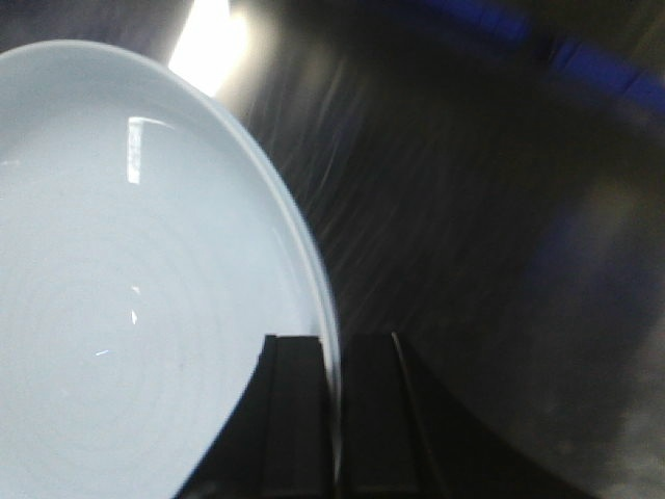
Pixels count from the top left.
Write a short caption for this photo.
White dish on a dark surface
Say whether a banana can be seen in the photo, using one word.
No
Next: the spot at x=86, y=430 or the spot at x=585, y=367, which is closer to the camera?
The spot at x=86, y=430
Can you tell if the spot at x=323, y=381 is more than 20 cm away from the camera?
No
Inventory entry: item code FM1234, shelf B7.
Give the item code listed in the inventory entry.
The item code is FM1234.
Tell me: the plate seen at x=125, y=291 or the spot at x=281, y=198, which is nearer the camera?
The spot at x=281, y=198
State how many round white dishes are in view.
There is one round white dish in view.
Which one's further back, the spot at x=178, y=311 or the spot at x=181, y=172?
The spot at x=178, y=311
